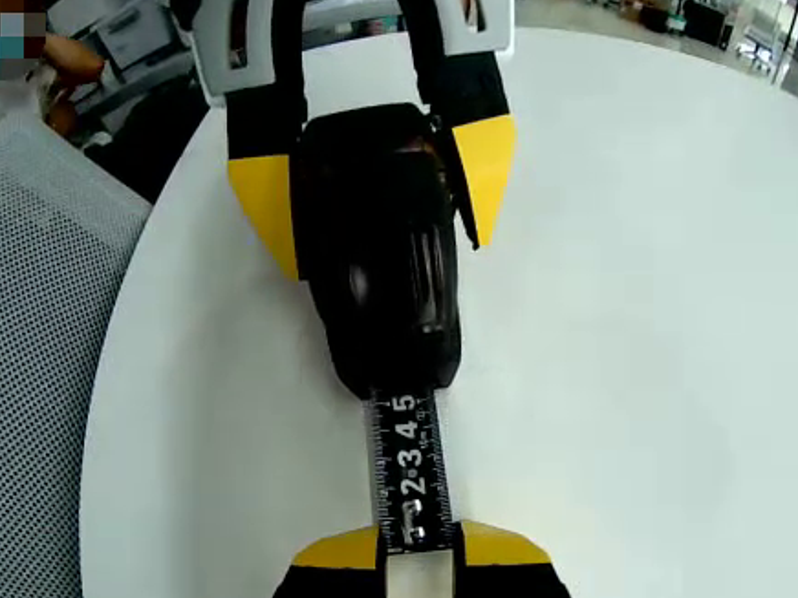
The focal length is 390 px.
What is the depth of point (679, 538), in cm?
11.4
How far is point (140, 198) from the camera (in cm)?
22.8
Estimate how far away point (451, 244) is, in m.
0.103
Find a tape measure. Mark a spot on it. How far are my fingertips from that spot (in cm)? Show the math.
Where the fingertips would meet: pixel (437, 524), depth ≈ 12.5 cm
Tape measure: pixel (412, 507), depth ≈ 11.1 cm
Forward = object depth - fingertip depth = 11.1 - 12.5 = -1.4 cm
Right of the fingertips ≈ -0.8 cm
Down from the fingertips ≈ -1.3 cm
Total distance = √(forward² + right² + down²) = √((-1.4)² + (-0.8)² + (-1.3)²) = 2.1 cm
